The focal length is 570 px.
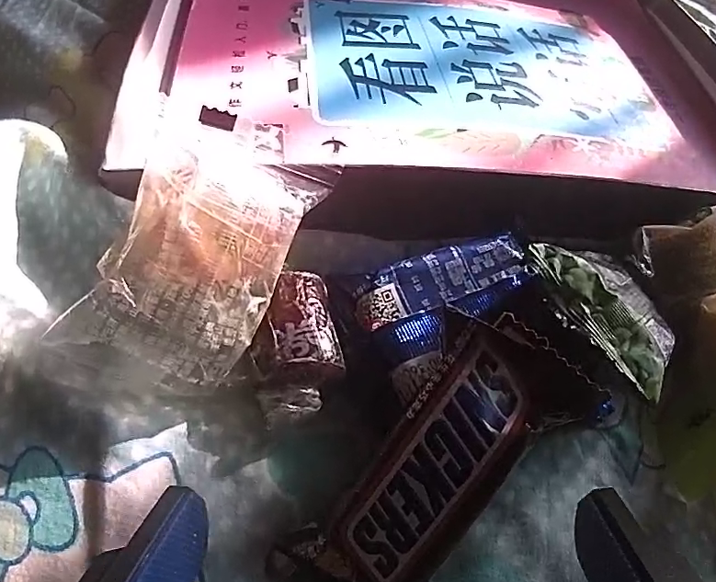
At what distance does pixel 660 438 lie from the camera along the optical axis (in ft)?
0.523

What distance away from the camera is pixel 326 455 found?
5.59 inches

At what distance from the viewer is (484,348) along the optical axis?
12.1 centimetres

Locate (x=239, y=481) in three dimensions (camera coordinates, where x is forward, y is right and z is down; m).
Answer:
(0.133, -0.030, 0.047)

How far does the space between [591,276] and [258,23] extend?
0.202 meters

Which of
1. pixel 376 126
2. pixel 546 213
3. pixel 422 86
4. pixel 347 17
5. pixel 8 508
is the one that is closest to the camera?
pixel 8 508

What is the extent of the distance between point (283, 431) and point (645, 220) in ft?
0.471

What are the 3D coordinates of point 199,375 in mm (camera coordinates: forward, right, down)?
(131, -38, 20)

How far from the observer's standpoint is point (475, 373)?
0.118 meters

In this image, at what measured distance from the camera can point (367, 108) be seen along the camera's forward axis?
0.220 meters

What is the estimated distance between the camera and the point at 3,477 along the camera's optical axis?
0.116 metres

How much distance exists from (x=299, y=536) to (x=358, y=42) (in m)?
0.216

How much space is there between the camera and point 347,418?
14.7 centimetres

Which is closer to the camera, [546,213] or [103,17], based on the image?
[546,213]

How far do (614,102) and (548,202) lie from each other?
124 millimetres

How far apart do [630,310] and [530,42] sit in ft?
0.650

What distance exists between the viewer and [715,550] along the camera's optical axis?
0.451 ft

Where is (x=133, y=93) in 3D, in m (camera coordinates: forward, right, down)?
(0.177, -0.078, -0.069)

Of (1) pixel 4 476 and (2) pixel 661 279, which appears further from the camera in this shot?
(2) pixel 661 279

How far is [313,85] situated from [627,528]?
0.200m

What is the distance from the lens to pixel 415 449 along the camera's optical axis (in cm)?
11.7

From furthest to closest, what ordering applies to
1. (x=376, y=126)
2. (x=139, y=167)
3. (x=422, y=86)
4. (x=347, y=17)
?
(x=347, y=17)
(x=422, y=86)
(x=376, y=126)
(x=139, y=167)

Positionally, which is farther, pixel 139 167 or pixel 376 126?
pixel 376 126
